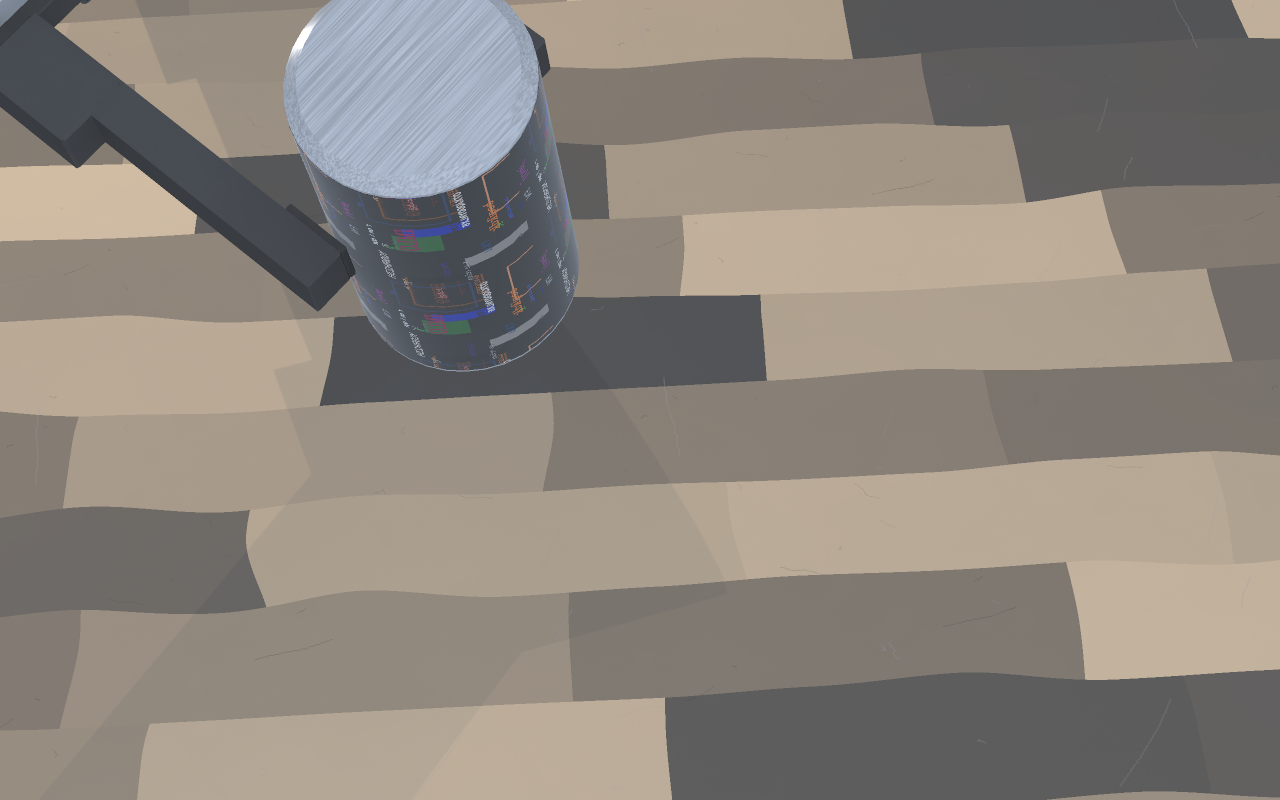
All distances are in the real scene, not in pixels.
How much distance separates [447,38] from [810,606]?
267 mm

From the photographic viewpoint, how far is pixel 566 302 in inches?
30.79

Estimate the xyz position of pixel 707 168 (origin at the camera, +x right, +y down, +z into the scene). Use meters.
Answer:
(0.026, -0.090, 1.041)

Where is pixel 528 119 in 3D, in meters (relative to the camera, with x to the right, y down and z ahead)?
(-0.028, -0.071, 0.682)

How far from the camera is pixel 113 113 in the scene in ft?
2.451

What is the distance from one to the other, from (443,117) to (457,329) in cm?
9.0

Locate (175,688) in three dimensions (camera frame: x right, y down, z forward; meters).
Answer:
(-0.148, 0.092, 0.855)

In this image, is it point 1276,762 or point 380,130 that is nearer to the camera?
point 380,130

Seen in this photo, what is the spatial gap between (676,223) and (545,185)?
0.303 m

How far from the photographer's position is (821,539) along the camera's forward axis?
2.938 ft

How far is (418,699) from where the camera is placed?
84.9 centimetres

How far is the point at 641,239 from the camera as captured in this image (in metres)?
1.011

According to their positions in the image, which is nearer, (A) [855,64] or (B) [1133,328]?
(B) [1133,328]

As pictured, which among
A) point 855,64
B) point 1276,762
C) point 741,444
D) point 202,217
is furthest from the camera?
point 855,64

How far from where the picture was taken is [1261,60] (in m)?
1.083

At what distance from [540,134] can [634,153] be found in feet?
1.159

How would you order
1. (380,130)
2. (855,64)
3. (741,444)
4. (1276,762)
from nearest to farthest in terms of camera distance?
(380,130)
(1276,762)
(741,444)
(855,64)

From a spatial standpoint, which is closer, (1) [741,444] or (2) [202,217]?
(2) [202,217]

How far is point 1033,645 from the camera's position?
2.818 ft

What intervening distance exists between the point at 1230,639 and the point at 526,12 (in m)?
0.425

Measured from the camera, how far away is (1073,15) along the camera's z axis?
110.9 centimetres

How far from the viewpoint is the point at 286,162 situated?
1051 mm

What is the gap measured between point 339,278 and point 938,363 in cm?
29.2
